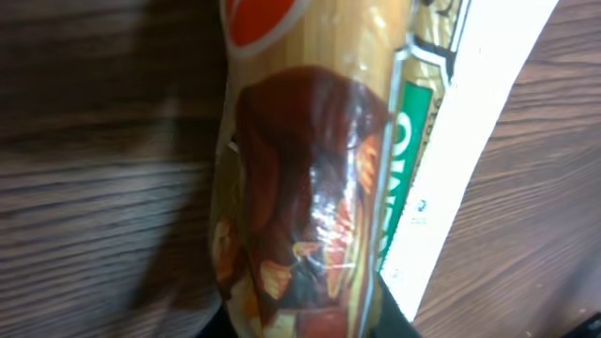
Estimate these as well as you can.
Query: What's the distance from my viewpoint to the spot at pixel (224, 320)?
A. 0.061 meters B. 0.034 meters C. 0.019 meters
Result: A
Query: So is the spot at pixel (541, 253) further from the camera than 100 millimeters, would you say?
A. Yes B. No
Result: A
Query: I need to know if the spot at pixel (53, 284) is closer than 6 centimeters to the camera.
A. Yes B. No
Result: B
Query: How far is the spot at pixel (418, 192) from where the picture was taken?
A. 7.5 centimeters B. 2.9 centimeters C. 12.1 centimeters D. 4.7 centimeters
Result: C
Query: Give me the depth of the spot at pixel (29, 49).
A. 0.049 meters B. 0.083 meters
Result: B
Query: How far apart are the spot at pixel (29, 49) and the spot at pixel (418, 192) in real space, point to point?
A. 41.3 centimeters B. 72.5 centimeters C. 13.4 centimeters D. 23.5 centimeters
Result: C
